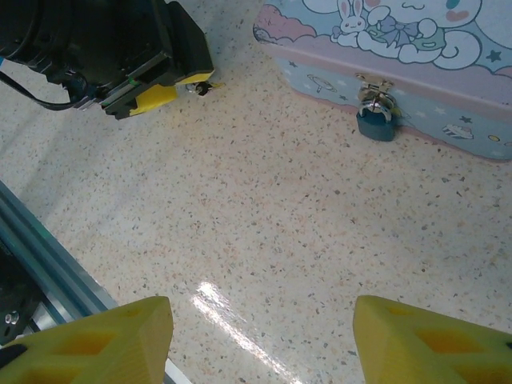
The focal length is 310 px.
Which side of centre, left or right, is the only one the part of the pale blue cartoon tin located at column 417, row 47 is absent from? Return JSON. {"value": "left"}
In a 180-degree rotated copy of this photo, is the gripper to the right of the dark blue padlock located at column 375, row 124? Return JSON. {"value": "yes"}
